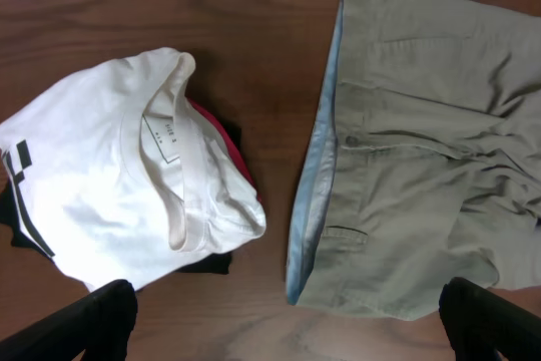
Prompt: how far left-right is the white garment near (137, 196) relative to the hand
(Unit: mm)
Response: 129 mm left.

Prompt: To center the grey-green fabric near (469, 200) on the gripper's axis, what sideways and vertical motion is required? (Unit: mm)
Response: 226 mm right; 129 mm down.

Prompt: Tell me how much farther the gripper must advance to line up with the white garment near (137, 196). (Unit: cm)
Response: 17.1 cm.

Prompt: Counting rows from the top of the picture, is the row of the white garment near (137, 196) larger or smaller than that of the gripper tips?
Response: Smaller.

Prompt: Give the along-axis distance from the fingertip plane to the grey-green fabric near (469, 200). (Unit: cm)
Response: 28.5 cm.

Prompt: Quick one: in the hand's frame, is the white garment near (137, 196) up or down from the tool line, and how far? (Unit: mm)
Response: 61 mm down.

